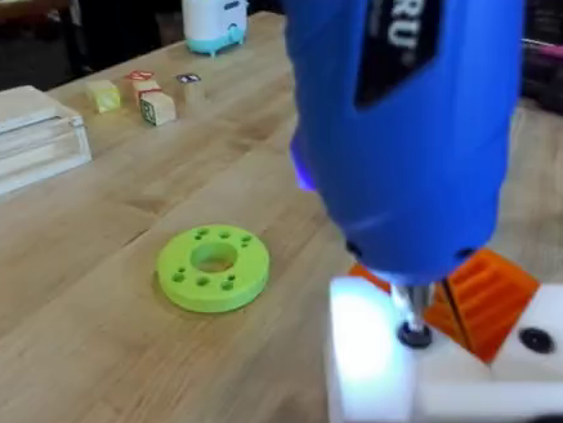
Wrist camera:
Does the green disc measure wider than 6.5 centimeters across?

Yep.

